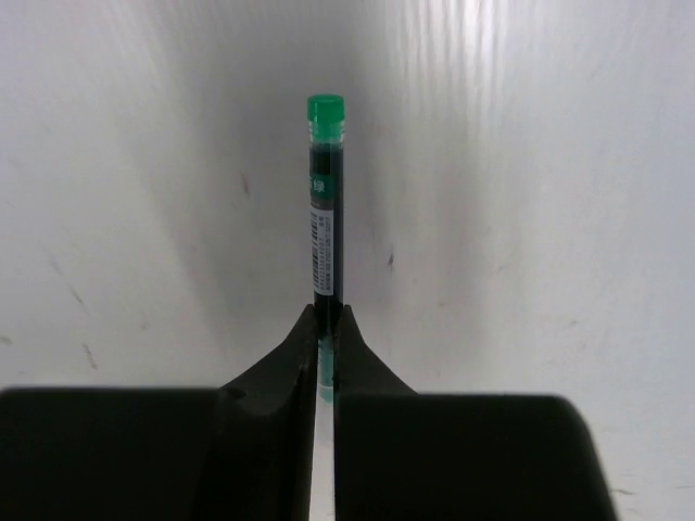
From where this photo was taken, how far away is the spot at (298, 197)? Tell me briefly.
Approximately 15.6 cm.
If I drew a straight line from the spot at (298, 197) to the thin green-capped pen near (325, 206), how long would it be? Tell me briefly.
approx 3.8 cm
Q: distance between the spot at (469, 201) and the spot at (603, 270)? Tell me briefly.
approx 6.4 cm
At what distance from the camera does the thin green-capped pen near (325, 206) appear? Tell me briefly.
Roughly 12.0 cm.
What's the range from the camera to the spot at (469, 201)? Tell me briefly.
It's 15.3 cm away.
What is the distance between the spot at (122, 112) and the spot at (163, 289), measured point to point? Tell me briefly.
About 7.3 cm.
How far into the scene is the spot at (242, 290), counting from the camera? Tell me briefly.
The spot at (242, 290) sits about 18.0 cm away.
Find the real distance, not the image one, between the spot at (242, 290) and the spot at (459, 274). Tell me briefly.
About 9.0 cm apart.
